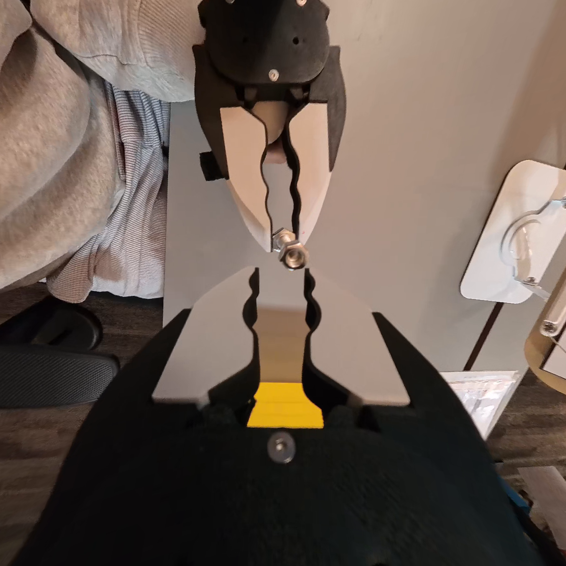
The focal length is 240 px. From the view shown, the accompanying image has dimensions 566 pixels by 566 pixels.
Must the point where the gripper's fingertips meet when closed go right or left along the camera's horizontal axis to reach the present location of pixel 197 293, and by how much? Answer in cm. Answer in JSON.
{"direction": "left", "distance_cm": 12.2}

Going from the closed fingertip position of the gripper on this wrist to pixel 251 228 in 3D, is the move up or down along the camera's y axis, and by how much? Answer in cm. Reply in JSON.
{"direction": "up", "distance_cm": 3.2}

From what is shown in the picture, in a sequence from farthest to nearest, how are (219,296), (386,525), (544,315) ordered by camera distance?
(544,315) > (219,296) > (386,525)

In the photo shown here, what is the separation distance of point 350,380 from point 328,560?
3.7cm

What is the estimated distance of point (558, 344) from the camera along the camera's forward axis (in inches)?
11.20

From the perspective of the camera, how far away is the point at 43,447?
121.1 cm

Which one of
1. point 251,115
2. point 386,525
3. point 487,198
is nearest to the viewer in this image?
point 386,525

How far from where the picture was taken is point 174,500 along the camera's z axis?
0.141 ft

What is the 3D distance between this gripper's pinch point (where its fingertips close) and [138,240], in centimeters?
31.4

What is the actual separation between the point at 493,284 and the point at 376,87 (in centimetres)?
38.5

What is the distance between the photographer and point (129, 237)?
14.07 inches

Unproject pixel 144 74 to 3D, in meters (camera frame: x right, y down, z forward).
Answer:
(-0.129, -0.195, 0.222)

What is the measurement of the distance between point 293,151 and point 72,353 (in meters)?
0.357

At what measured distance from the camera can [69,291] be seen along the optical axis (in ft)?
1.165

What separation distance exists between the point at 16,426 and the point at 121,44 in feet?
5.694

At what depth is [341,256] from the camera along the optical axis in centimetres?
36.3

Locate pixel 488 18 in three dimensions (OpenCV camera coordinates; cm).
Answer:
(24.9, -32.2, 28.9)

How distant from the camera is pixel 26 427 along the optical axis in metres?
1.158

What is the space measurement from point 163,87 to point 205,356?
28.7cm

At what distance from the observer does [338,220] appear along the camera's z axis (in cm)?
34.2

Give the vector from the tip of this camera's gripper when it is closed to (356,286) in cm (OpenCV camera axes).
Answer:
(11.9, 1.3, 23.9)

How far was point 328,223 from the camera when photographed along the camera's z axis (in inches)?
13.43

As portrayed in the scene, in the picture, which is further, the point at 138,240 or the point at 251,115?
the point at 138,240

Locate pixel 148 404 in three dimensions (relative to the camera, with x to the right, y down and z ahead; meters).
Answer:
(-0.035, 0.032, 0.062)

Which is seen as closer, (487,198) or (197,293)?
(197,293)

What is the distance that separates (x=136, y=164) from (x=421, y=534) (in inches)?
16.55

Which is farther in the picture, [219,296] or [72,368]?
[72,368]
